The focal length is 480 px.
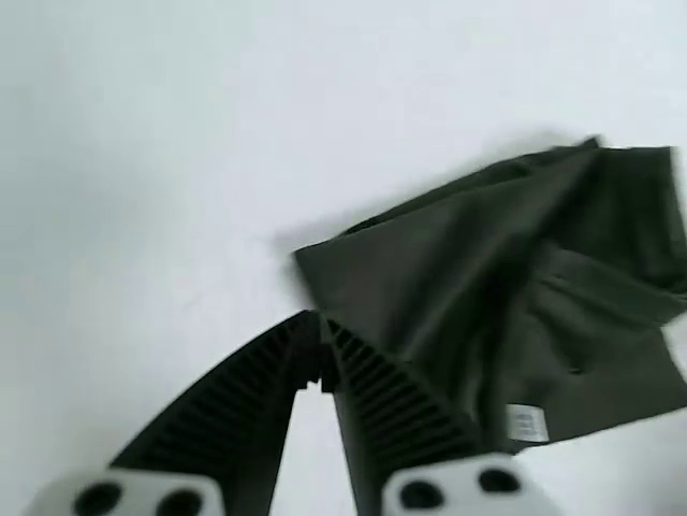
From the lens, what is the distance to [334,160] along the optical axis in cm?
26.5

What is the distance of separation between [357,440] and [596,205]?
0.702 feet

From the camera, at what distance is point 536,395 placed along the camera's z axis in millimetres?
254

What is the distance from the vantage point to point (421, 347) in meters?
0.26

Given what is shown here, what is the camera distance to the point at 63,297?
28.2 cm

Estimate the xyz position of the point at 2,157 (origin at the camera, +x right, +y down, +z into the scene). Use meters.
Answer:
(-0.197, -0.058, 0.281)

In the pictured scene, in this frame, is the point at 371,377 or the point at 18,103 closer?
the point at 371,377

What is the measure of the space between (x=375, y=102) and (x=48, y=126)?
18.6 centimetres

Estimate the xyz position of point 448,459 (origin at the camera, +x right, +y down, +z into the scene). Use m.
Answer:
(0.017, 0.033, 0.080)

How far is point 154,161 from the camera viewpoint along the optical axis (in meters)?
0.27

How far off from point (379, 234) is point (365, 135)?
0.178 ft

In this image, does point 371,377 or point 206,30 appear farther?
point 206,30

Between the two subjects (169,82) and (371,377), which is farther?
(169,82)

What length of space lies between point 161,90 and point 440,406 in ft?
0.81

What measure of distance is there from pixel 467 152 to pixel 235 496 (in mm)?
222

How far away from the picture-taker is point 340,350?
11.1 cm

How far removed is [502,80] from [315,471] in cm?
23.7

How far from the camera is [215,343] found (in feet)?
0.90

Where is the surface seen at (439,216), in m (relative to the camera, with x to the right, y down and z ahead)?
(0.051, -0.022, 0.257)

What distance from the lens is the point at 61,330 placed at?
28.3 cm

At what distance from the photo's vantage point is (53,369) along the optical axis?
284 mm
